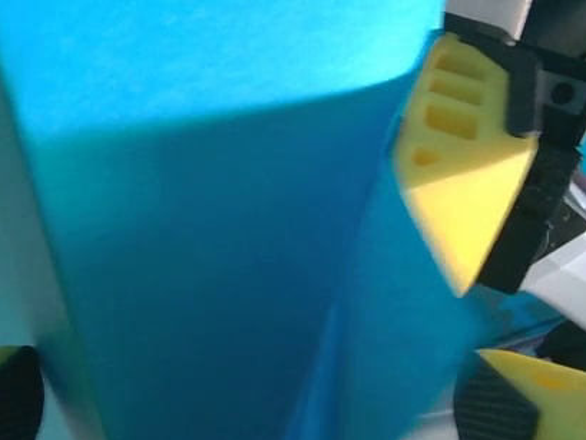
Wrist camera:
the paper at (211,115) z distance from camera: 62 mm
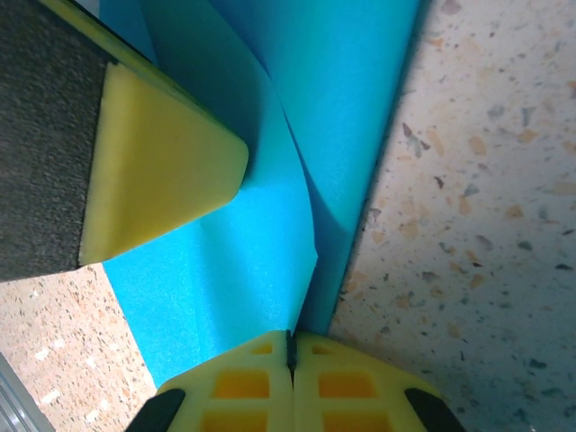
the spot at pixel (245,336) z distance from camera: 102 mm
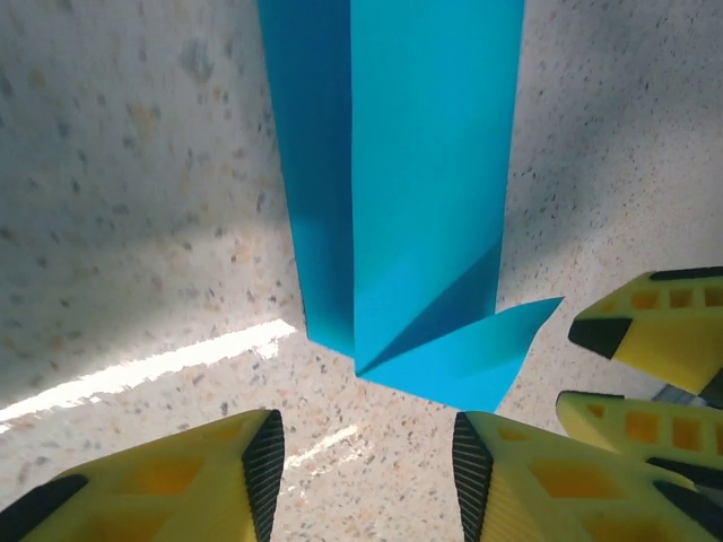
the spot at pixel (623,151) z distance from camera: 251 mm
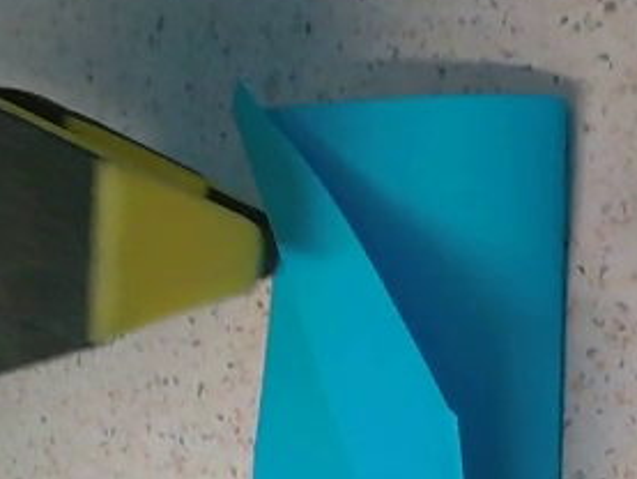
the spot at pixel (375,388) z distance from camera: 201 mm
